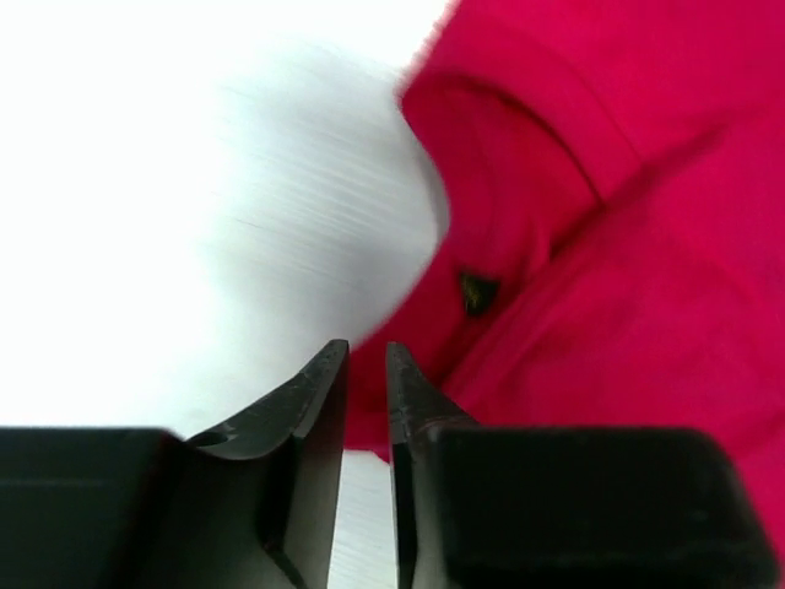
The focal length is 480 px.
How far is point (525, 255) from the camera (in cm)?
16.3
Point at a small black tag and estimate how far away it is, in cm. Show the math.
Pixel: (478, 288)
Edge pixels: (479, 277), (479, 314)
Size in pixels = 314 - 277 = 37 px
Physical size ~ 1.4 cm
Depth = focal length * physical size / size in pixels = 480 * 1.4 / 37 = 18.2 cm
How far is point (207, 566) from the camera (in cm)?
4.6
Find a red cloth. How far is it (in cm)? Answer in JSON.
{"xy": [604, 138], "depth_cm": 14.8}
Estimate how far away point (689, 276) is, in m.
0.160
